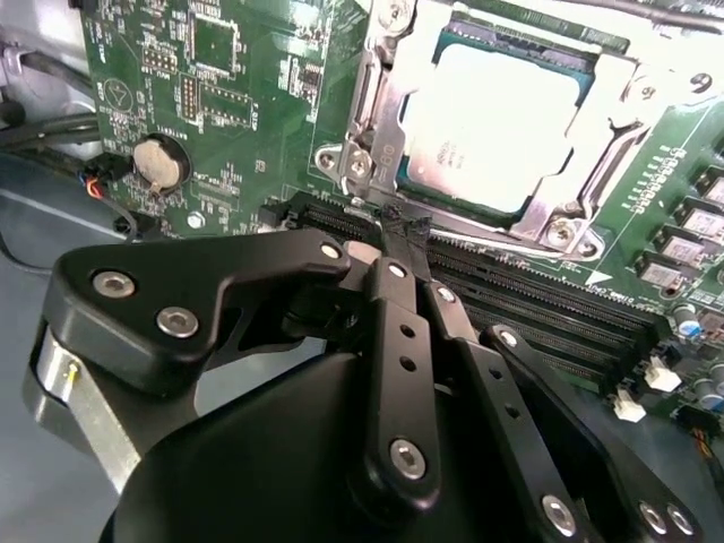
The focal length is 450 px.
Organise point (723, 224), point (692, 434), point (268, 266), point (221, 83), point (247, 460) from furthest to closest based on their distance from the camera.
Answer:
1. point (692, 434)
2. point (221, 83)
3. point (723, 224)
4. point (268, 266)
5. point (247, 460)

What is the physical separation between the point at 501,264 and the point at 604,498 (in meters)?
0.092

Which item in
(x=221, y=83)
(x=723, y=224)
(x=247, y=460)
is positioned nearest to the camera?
(x=247, y=460)

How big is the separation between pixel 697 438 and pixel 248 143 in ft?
0.676

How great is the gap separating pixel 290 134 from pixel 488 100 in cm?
6.8

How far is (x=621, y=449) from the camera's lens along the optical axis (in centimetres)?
9.1

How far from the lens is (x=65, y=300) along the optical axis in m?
0.067

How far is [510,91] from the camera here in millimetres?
122

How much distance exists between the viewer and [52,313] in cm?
6.9

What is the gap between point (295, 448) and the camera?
0.065m

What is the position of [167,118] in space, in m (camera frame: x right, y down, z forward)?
(-0.072, -0.057, 0.167)

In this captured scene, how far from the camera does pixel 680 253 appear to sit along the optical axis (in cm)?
13.6

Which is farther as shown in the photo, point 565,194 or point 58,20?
point 58,20

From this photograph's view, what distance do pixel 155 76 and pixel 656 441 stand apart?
236 millimetres

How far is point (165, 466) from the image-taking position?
55mm

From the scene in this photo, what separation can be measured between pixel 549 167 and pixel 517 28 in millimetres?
40

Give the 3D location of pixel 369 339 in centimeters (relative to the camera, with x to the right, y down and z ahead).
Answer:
(0.2, 1.4, 9.1)

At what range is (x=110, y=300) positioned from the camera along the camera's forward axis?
0.227ft

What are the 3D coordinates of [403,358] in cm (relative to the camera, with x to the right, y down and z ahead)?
(0.8, 1.7, 8.5)

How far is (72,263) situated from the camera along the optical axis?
0.235 feet

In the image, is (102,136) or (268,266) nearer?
(268,266)

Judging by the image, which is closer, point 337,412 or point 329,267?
point 337,412

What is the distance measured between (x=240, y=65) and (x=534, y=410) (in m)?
0.135
